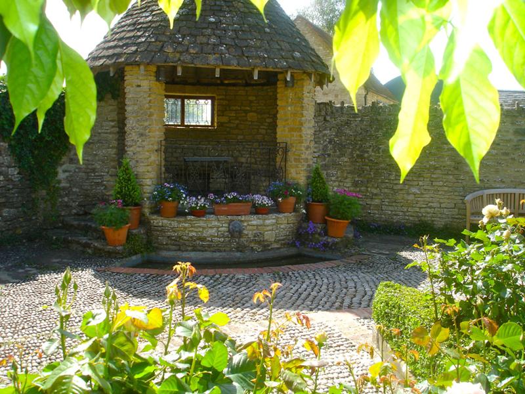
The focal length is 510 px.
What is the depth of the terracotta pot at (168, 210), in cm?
883.6
